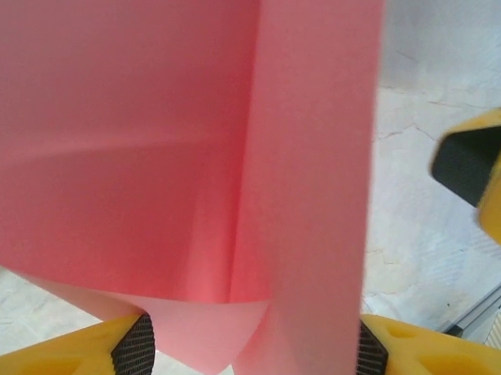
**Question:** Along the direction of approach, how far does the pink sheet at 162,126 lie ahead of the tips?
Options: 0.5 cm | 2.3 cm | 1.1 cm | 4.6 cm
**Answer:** 4.6 cm

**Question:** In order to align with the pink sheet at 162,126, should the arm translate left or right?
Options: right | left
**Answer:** left

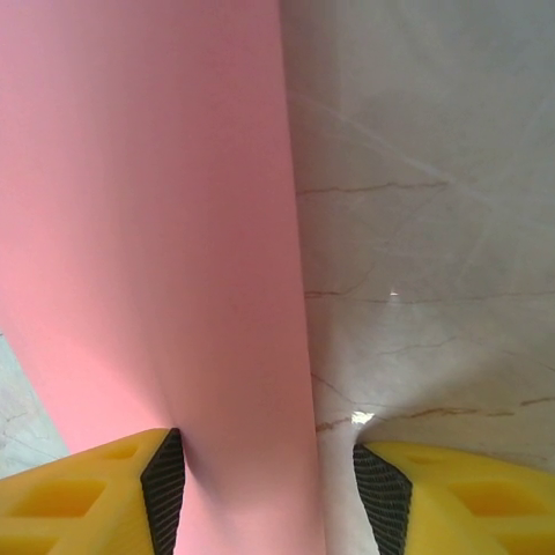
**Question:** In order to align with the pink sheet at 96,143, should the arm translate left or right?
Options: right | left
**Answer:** left

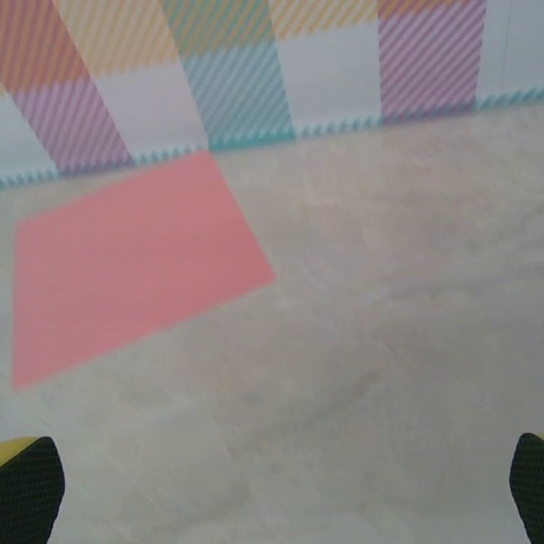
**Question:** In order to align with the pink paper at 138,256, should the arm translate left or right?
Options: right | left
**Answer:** left

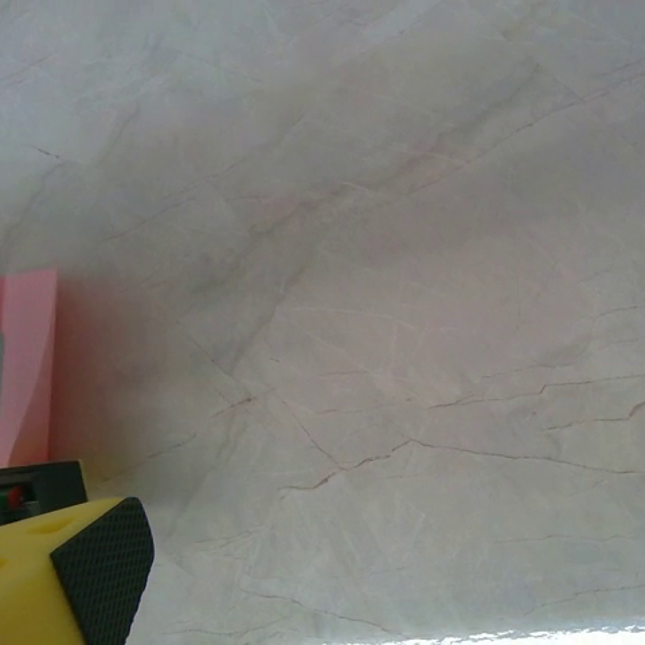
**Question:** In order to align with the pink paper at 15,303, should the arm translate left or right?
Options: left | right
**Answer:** left

